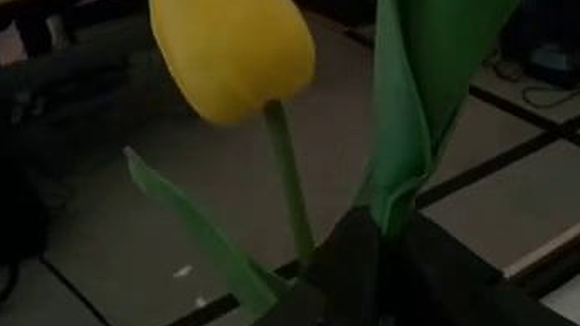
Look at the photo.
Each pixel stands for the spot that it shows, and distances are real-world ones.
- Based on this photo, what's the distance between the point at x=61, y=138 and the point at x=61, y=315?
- 134.6cm
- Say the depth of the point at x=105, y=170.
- 252.4cm
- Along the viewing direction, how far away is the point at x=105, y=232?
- 212.0cm
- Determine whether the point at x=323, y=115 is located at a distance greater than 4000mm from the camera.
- no
